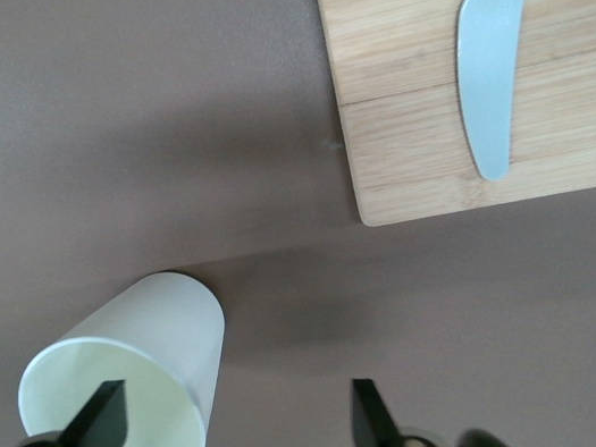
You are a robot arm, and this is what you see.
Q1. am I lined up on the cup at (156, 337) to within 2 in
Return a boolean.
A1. True

